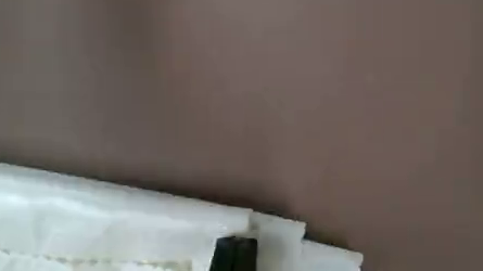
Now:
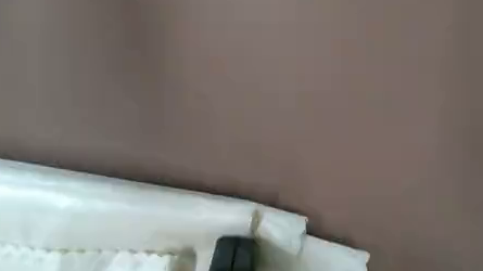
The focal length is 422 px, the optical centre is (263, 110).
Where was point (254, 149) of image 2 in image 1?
[256, 155]
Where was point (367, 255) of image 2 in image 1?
[361, 257]
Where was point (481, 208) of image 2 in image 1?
[468, 210]
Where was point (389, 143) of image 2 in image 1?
[382, 149]
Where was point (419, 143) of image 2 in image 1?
[411, 149]
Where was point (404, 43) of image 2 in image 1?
[397, 55]
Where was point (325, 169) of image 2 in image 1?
[322, 174]
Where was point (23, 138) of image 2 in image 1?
[37, 145]
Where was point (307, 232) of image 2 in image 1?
[306, 237]
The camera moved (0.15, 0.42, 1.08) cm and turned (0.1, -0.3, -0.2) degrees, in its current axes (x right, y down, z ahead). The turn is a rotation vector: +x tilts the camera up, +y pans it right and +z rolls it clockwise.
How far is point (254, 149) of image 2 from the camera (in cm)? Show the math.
Same point in image 1: (256, 155)
Lens distortion: small
Without the rotation = (256, 155) rotated by (-0.1, 0.3, 0.2) degrees = (258, 156)
Shift in y = 156 − 149 = 7 px, too small to triangulate
Estimated depth ≈ 17.2 cm
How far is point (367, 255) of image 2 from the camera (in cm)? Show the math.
Same point in image 1: (361, 257)
Lens distortion: small
Without the rotation = (361, 257) rotated by (-0.1, 0.3, 0.2) degrees = (363, 258)
Shift in x = 363 − 367 = -4 px, too small to triangulate
Estimated depth ≈ 15.4 cm
